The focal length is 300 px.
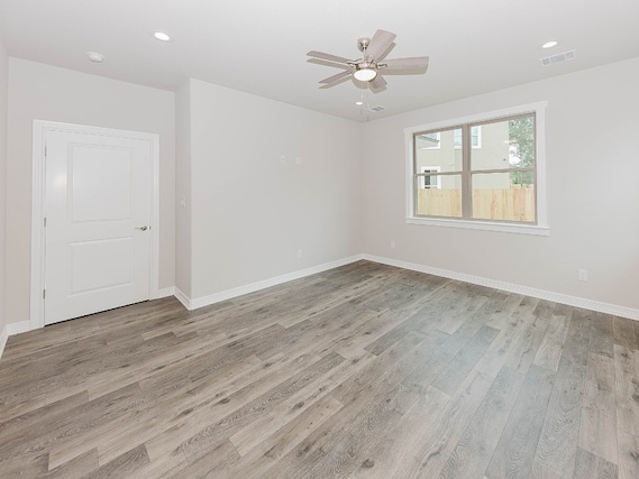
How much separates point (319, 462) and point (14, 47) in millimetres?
4322

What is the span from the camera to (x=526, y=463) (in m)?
1.51

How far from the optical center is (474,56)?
120 inches

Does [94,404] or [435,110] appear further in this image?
[435,110]

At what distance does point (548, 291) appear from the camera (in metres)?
3.75

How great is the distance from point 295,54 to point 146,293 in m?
3.44

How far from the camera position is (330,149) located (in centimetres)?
544

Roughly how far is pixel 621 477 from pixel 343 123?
17.9 feet

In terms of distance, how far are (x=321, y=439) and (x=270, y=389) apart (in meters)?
0.60

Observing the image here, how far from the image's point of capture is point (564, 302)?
3593 millimetres

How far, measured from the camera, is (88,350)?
2.83 meters

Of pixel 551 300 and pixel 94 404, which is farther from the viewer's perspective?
pixel 551 300

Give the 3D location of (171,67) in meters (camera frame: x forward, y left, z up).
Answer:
(3.36, 1.60, 1.87)

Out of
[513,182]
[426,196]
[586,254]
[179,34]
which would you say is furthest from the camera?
[426,196]

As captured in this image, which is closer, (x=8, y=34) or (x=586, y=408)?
(x=586, y=408)

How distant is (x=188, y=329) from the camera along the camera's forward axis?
10.6 ft

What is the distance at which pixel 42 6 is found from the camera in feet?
7.72

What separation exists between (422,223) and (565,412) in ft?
11.6

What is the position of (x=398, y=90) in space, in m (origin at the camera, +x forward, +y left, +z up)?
(4.06, -1.08, 2.03)

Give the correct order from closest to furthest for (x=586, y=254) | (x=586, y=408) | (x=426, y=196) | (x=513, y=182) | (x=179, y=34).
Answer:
(x=586, y=408) < (x=179, y=34) < (x=586, y=254) < (x=513, y=182) < (x=426, y=196)

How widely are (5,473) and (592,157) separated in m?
5.41

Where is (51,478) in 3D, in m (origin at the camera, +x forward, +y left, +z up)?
(1.54, 1.31, -1.17)

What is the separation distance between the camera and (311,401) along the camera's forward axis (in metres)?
2.05
